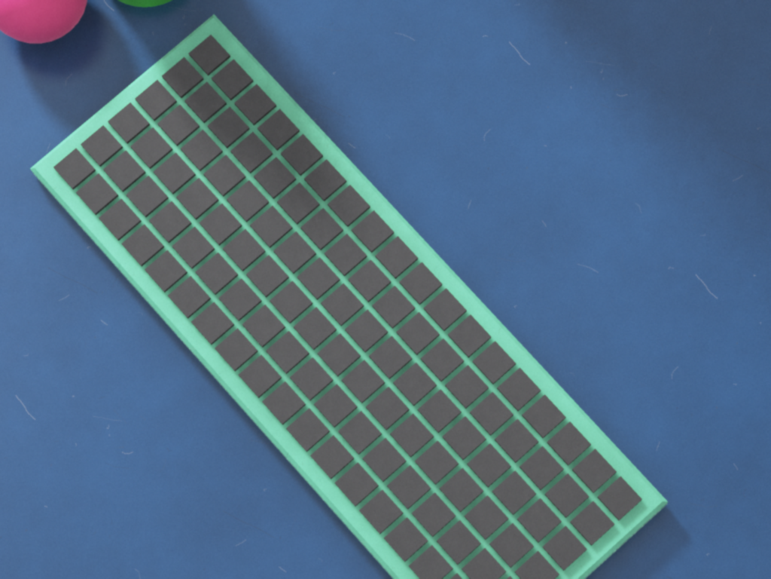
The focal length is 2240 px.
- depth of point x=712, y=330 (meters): 1.175
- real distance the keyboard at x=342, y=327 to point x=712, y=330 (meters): 0.194
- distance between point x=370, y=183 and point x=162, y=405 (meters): 0.161
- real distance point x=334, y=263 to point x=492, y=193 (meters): 0.095
